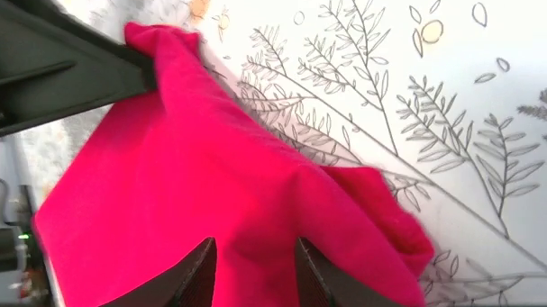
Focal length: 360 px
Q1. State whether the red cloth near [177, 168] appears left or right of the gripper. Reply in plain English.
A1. The lateral correction needed for the red cloth is to the left.

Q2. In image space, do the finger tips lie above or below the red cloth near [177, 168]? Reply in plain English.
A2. In the picture, the finger tips are below the red cloth near [177, 168].

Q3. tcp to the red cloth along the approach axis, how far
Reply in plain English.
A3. Only counting the approach direction, the red cloth is forward of the fingertip plane by 5cm.

